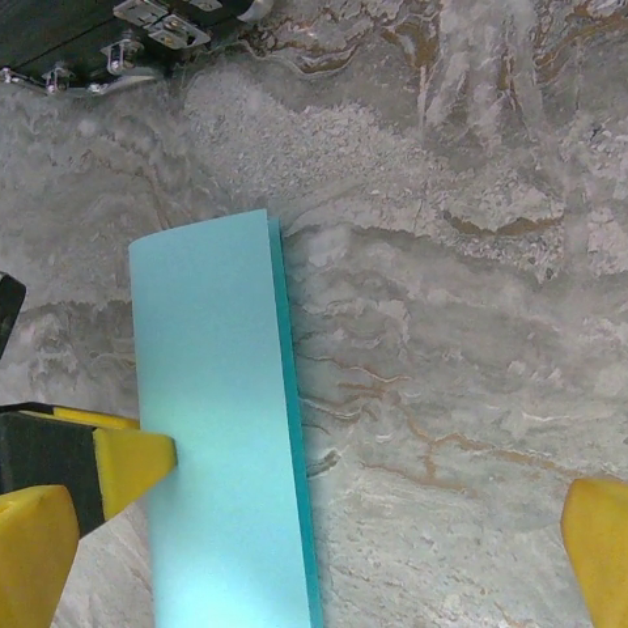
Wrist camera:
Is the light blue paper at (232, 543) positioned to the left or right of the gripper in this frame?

Left

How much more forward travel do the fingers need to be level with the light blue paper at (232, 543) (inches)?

Roughly 3.5 inches

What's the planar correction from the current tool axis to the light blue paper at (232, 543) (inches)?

Left by 1.4 inches, then down by 4.4 inches

